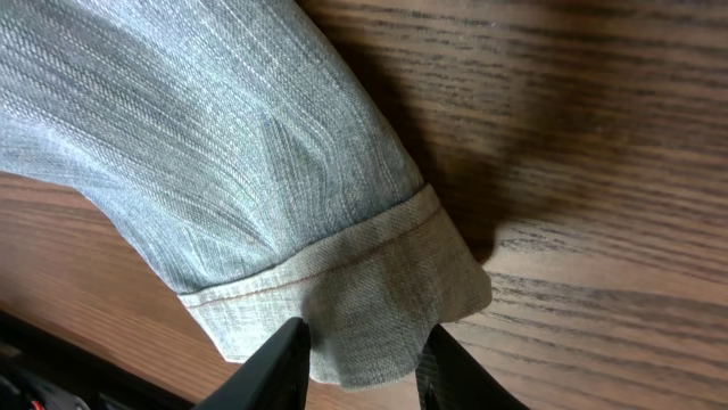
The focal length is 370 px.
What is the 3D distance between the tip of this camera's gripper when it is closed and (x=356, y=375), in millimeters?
12

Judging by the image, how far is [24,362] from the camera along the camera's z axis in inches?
11.07

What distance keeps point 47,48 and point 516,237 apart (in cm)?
14.3

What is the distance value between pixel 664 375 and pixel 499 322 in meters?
0.05

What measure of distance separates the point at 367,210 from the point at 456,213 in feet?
0.09

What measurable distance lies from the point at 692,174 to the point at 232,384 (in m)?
0.10

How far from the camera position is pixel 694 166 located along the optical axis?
0.265 ft

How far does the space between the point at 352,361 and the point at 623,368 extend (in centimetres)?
8.6

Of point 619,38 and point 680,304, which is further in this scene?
point 680,304

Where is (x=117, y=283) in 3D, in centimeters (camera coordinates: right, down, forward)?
(-14.2, 4.6, 21.4)

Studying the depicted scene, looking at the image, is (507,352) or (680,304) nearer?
(680,304)

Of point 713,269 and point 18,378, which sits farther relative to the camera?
point 18,378

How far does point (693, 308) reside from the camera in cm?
9.6

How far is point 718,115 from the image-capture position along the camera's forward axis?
0.246 feet

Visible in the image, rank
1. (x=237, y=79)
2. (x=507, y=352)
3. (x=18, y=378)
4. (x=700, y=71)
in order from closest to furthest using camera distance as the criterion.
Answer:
(x=700, y=71)
(x=237, y=79)
(x=507, y=352)
(x=18, y=378)

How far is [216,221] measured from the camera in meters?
0.12

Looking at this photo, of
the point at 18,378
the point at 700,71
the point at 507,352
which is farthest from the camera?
the point at 18,378

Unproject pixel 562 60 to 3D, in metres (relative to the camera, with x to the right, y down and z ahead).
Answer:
(0.044, -0.031, 0.081)

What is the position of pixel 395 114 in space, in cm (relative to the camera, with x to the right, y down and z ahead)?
(0.9, -2.4, 10.1)

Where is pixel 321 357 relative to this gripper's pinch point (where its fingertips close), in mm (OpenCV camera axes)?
(-11, 8, 7)

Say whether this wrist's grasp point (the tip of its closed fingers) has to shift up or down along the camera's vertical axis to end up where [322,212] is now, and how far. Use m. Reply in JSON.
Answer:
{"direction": "up", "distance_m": 0.032}

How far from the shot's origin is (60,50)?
0.10m

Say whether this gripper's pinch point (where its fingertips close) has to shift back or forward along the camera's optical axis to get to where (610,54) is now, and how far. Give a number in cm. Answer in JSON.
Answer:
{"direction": "back", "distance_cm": 1.8}

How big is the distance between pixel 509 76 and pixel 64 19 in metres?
0.12

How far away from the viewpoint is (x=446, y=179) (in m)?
0.10

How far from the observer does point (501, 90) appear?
0.09 m

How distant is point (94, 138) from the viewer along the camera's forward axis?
0.367ft
